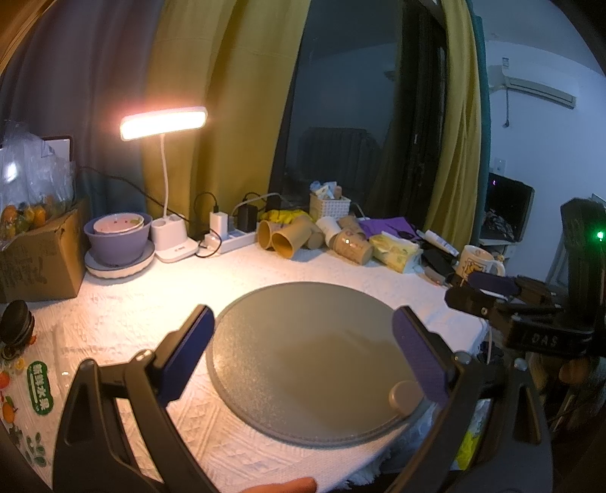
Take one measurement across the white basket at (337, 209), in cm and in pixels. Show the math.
Physical size ~ 11.7 cm
Edges: (309, 206), (349, 210)
Apparent size = sqrt((349 - 309)**2 + (210 - 206)**2) = 40 px
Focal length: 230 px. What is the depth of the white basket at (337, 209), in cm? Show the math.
Distance from the camera = focal length * physical size / apparent size = 230 * 11.7 / 40 = 67.3 cm
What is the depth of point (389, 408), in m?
0.202
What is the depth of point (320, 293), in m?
0.417
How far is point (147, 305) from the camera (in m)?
0.306
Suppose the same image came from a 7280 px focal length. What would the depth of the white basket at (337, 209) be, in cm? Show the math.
Distance from the camera = focal length * physical size / apparent size = 7280 * 11.7 / 40 = 2129.4 cm
